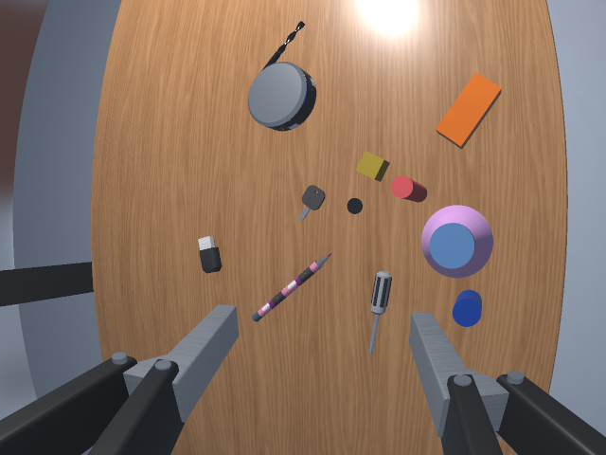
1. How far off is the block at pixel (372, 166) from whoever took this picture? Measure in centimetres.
37.6cm
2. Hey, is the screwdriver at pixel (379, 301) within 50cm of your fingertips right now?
yes
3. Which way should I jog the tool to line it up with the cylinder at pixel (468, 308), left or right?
right
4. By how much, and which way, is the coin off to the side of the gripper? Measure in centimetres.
right by 1.4cm
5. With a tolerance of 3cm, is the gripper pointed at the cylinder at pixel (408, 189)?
no
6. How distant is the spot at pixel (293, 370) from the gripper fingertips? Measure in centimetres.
35.2cm
